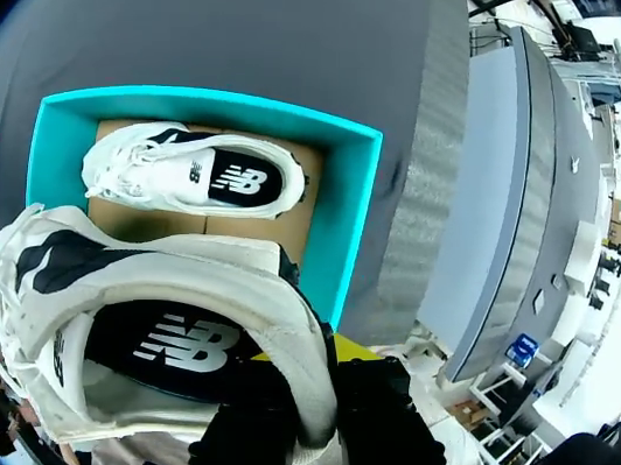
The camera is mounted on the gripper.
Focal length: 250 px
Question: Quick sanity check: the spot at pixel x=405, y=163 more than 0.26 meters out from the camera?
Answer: yep

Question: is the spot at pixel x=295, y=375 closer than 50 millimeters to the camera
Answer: nope

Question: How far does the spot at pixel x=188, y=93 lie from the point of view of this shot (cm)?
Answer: 15.8

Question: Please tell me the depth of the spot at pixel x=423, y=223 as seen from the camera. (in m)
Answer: 0.402

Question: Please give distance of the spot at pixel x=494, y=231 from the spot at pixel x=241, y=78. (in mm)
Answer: 710

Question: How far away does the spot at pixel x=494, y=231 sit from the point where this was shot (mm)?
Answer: 562

